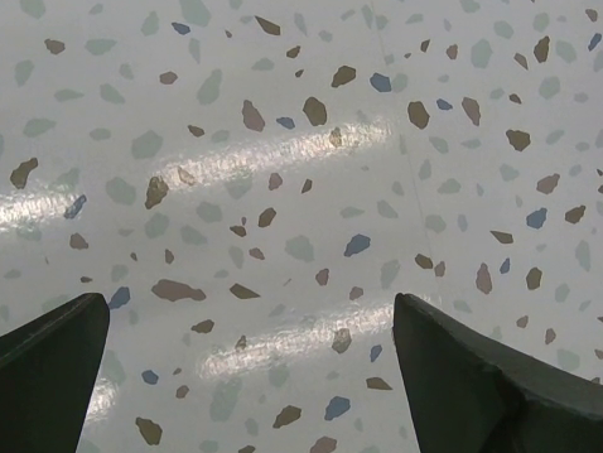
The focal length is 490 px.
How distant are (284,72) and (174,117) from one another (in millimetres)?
74

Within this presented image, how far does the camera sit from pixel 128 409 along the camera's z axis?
0.910 feet

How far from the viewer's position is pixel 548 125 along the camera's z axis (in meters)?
0.355

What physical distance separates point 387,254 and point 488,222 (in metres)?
0.077

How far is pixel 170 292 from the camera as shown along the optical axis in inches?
11.23

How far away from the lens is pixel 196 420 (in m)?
0.287

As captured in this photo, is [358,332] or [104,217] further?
[358,332]

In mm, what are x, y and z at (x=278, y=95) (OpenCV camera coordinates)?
(-15, -82, 305)

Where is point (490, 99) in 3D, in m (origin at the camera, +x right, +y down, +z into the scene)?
(0.130, -0.088, 0.344)

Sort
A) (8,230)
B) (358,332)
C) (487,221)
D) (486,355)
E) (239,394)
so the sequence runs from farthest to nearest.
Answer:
(487,221), (358,332), (239,394), (8,230), (486,355)

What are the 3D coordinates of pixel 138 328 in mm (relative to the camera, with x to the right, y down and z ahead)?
(-95, 59, 280)

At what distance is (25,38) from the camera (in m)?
0.268

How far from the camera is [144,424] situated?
27.9 cm

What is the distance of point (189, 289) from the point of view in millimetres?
288

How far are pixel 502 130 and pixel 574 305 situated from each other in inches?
5.30

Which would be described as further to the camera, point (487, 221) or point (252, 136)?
point (487, 221)

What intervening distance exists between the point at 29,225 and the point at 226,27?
0.539ft

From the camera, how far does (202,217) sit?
29.1cm

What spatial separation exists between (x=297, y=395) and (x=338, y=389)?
27mm

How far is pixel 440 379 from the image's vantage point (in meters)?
0.110

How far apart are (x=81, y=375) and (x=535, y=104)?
13.49 inches

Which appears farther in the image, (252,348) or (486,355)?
(252,348)

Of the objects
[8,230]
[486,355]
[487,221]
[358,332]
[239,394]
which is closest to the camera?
[486,355]
